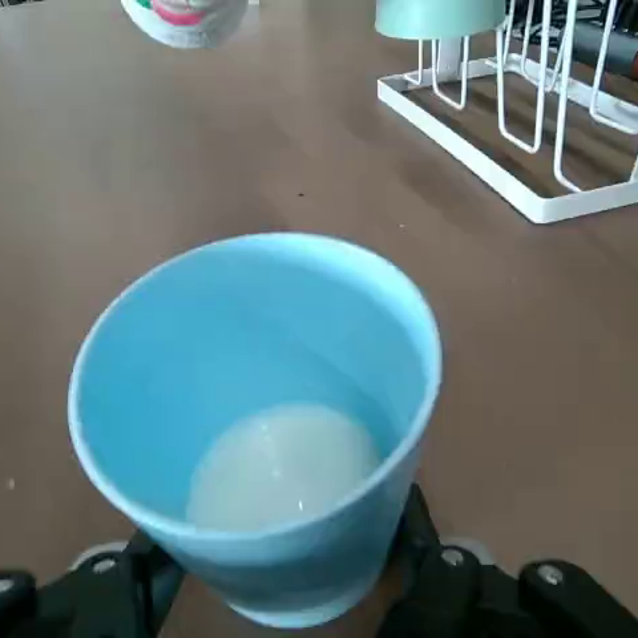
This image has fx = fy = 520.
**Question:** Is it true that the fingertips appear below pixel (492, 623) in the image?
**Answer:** no

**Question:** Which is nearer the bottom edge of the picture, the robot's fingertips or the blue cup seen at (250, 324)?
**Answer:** the robot's fingertips

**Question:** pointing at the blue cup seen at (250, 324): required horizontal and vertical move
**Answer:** 0.012 m left / 0.055 m up

